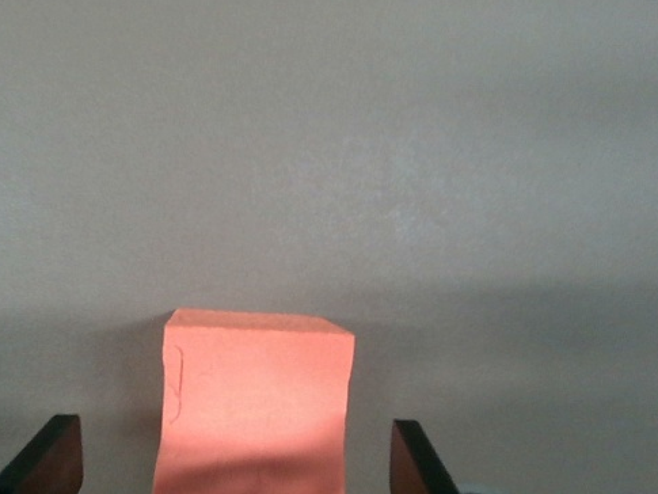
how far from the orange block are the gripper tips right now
The orange block lies roughly 1.1 inches from the fingertips.
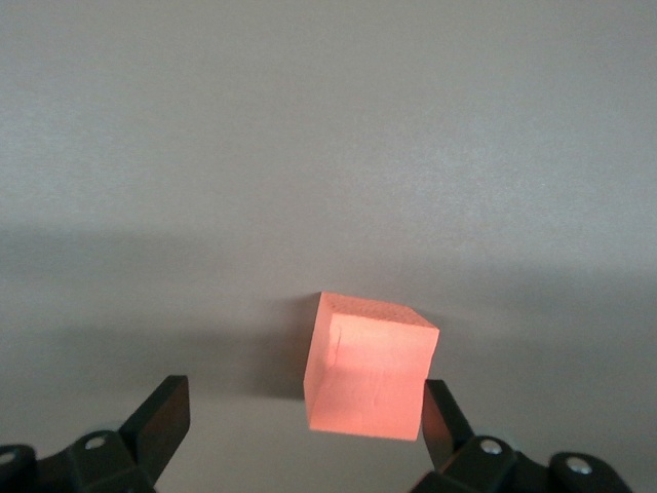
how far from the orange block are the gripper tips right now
The orange block lies roughly 2.0 inches from the fingertips.
